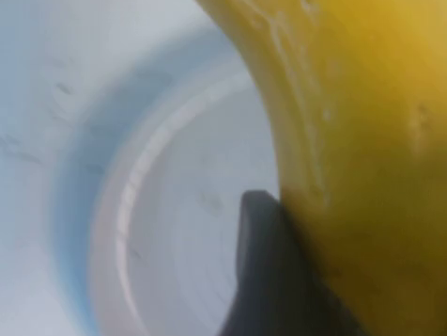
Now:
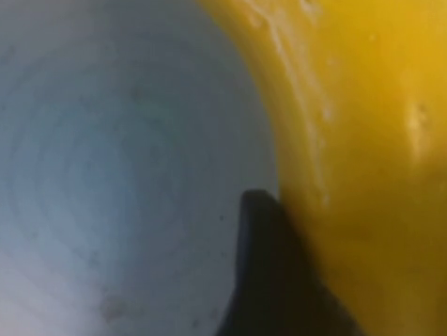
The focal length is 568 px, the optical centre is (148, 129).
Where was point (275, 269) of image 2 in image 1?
on the gripper
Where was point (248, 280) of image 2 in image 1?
on the gripper
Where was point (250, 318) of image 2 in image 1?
on the gripper
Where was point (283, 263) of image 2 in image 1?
on the gripper
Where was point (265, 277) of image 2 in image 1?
on the gripper
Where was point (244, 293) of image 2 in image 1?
on the gripper
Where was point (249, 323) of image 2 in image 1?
on the gripper
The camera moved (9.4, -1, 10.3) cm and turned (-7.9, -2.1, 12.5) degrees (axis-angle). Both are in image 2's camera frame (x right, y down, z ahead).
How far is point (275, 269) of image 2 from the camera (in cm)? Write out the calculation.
In image 1: it moves with the camera, so can't triangulate
Estimated depth ≈ 8.4 cm
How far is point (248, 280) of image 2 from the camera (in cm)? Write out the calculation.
In image 1: it moves with the camera, so can't triangulate
Estimated depth ≈ 8.1 cm
